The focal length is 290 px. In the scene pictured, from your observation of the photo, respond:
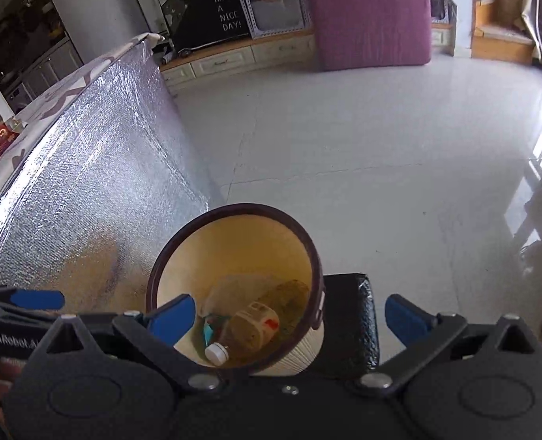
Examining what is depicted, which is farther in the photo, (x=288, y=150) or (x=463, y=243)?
(x=288, y=150)

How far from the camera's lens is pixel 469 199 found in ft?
2.948

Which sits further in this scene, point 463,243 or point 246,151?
point 246,151

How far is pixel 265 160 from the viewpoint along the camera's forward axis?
1285 millimetres

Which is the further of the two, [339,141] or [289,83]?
[289,83]

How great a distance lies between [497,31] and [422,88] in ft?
3.313

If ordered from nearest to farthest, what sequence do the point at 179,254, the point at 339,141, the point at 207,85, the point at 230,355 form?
the point at 230,355 → the point at 179,254 → the point at 339,141 → the point at 207,85

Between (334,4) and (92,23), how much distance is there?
5.829 ft

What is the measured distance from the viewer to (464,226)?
2.779 ft

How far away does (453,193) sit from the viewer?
0.933m

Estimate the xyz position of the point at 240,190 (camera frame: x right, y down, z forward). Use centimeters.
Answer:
(-12.4, -12.3, 120.8)

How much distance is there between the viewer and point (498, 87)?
1251mm

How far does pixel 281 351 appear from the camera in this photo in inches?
11.95

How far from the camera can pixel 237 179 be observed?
4.115ft

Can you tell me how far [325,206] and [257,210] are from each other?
657mm

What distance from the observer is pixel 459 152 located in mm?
1037

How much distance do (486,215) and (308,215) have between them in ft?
2.155

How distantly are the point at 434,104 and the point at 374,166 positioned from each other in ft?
1.937

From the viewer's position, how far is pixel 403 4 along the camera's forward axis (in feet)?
4.004

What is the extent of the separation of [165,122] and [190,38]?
173.3cm

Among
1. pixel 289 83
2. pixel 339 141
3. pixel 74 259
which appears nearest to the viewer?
pixel 74 259

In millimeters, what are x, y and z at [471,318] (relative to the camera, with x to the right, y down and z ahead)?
(572, 286, 670)

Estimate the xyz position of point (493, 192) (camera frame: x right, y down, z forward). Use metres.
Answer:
(0.841, -0.110, 0.884)
